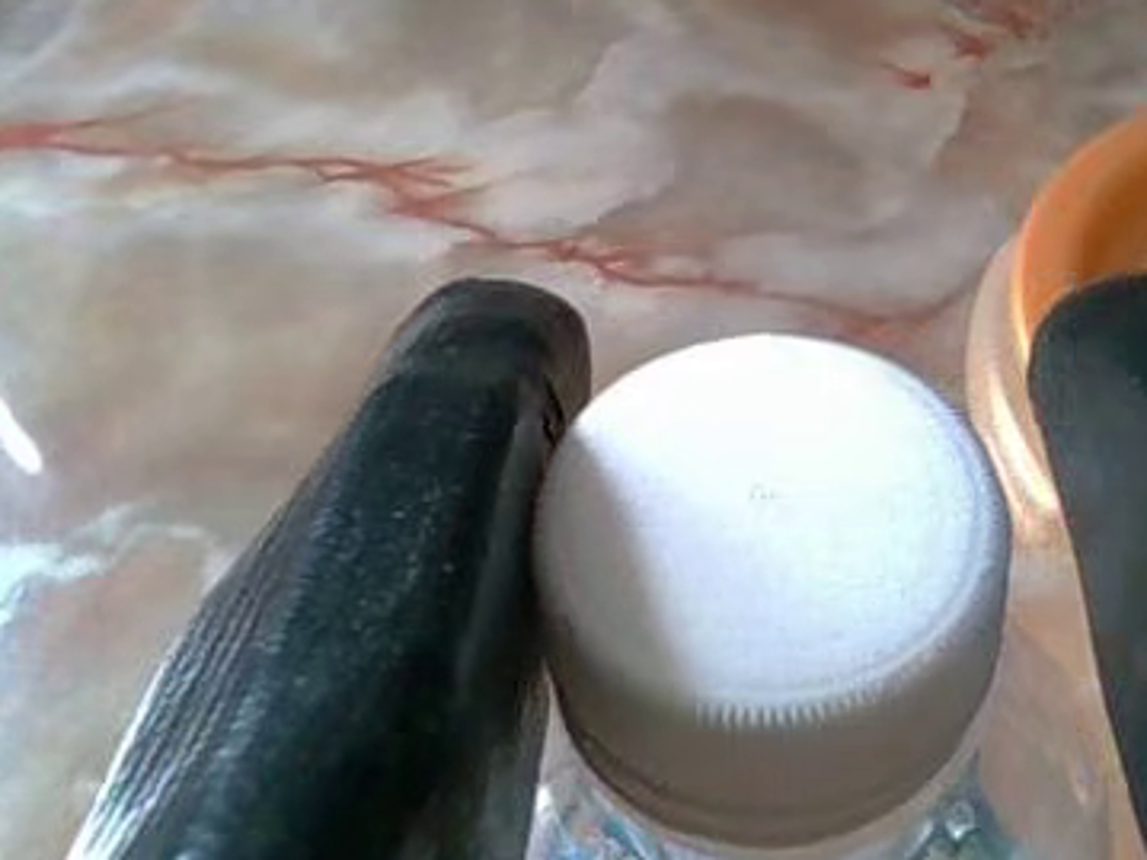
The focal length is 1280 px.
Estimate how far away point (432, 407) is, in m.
0.083
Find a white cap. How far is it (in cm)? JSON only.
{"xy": [771, 529], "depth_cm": 8.0}
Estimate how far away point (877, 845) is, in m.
0.082
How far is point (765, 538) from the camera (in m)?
0.079
